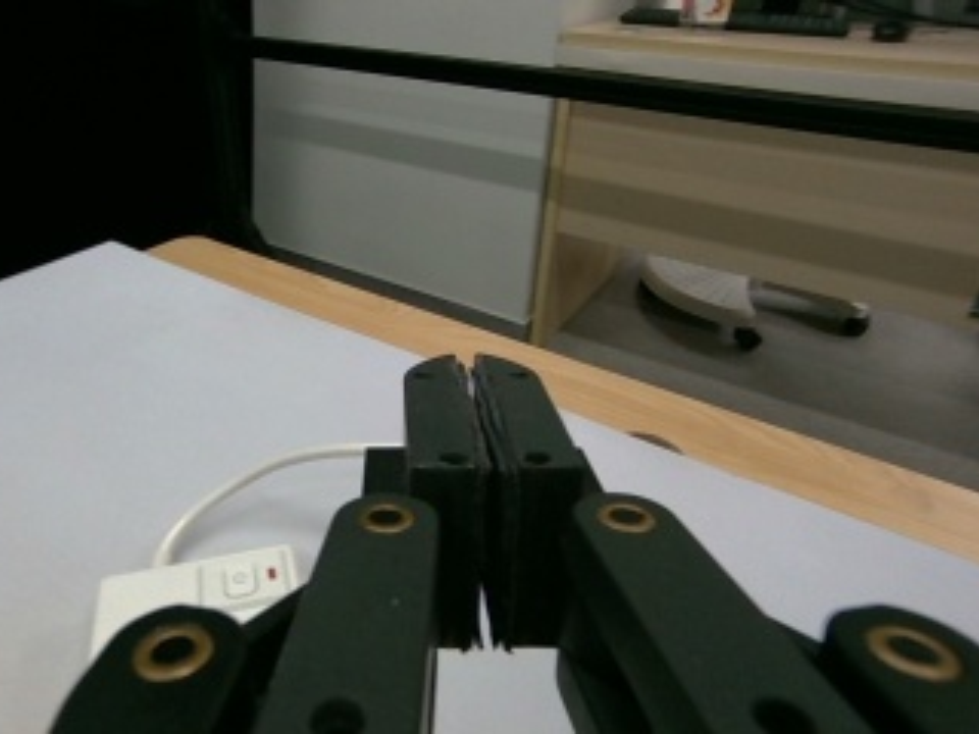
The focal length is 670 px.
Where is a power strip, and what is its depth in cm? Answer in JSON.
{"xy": [237, 582], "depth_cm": 28.7}
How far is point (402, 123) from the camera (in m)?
1.577
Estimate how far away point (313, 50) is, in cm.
129.1
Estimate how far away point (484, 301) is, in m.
1.662
